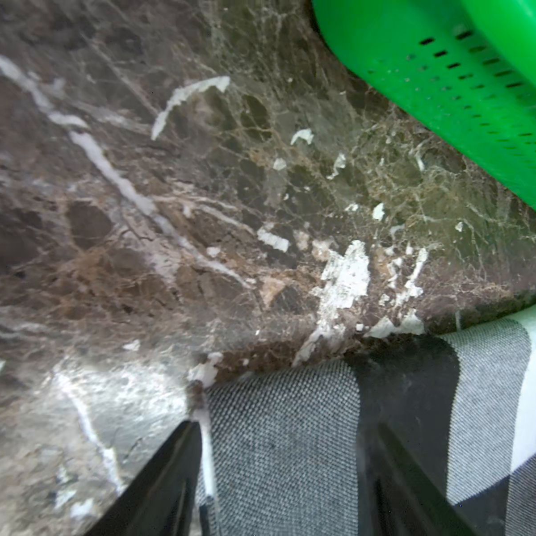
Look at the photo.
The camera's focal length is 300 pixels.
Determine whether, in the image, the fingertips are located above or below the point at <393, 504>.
above

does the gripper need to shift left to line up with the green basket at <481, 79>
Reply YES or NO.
NO

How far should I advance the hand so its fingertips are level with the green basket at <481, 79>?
0.063m

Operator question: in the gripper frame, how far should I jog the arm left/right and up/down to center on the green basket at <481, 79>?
0.071m right and 0.096m up

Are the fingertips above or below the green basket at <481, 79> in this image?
below

